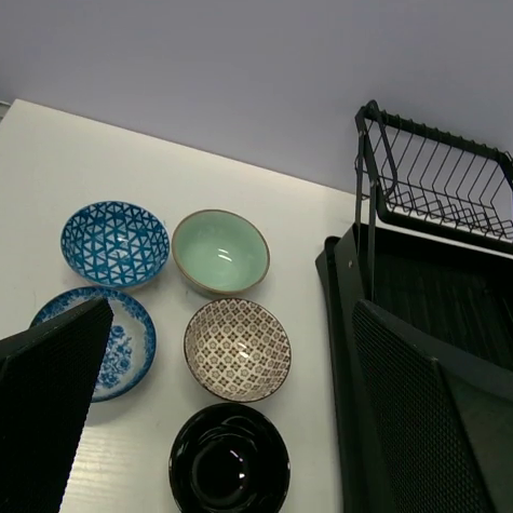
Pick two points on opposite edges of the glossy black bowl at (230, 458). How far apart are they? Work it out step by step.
Physical span ≈ 11.0 cm
Edges: (171, 458), (287, 458)
Span in pixels = 287 - 171 = 116 px
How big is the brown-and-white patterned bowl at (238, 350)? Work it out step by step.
Physical span ≈ 11.7 cm
Edges: (191, 319), (284, 381)
Span in pixels = sqrt((284 - 191)^2 + (381 - 319)^2) = 112 px
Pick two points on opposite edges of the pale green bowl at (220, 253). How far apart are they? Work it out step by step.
Physical span ≈ 11.8 cm
Edges: (172, 252), (268, 252)
Span in pixels = 268 - 172 = 96 px
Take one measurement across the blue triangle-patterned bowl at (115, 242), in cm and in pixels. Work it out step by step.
Physical span ≈ 11.8 cm
Edges: (61, 244), (169, 244)
Span in pixels = 169 - 61 = 108 px
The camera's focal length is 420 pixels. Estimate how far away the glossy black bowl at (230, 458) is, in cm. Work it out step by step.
Depth = focal length * physical span / span in pixels = 420 * 11.0 / 116 = 39.8 cm
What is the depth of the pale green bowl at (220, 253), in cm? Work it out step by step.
Depth = focal length * physical span / span in pixels = 420 * 11.8 / 96 = 51.6 cm
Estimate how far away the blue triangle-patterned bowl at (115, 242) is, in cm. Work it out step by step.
Depth = focal length * physical span / span in pixels = 420 * 11.8 / 108 = 45.9 cm
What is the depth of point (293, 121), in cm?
62.3
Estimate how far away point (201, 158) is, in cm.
66.5
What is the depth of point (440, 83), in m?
0.56
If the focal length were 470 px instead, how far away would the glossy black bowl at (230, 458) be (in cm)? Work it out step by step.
Depth = focal length * physical span / span in pixels = 470 * 11.0 / 116 = 44.6 cm
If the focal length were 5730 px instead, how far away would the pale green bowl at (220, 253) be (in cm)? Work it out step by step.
Depth = focal length * physical span / span in pixels = 5730 * 11.8 / 96 = 704.3 cm
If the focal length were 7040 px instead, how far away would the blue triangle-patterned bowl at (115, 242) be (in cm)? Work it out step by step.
Depth = focal length * physical span / span in pixels = 7040 * 11.8 / 108 = 769.2 cm
